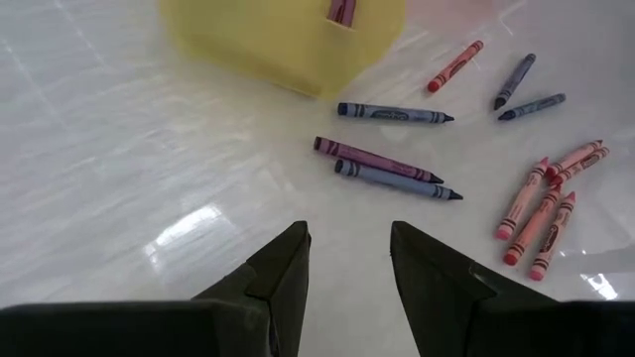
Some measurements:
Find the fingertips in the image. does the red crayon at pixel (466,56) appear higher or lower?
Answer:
The red crayon at pixel (466,56) is higher in the image.
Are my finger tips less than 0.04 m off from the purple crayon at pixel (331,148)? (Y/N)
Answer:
N
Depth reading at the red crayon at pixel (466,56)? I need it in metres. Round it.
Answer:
0.27 m from the camera.
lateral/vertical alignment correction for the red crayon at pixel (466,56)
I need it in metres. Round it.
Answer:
That's 0.11 m to the right and 0.06 m up.
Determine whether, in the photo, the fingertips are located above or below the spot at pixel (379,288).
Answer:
In the photo, the fingertips are above the spot at pixel (379,288).
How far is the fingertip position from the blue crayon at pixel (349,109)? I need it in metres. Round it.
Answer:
Approximately 0.12 m.
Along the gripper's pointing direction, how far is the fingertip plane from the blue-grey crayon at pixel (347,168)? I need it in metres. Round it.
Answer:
Looks like 0.09 m.
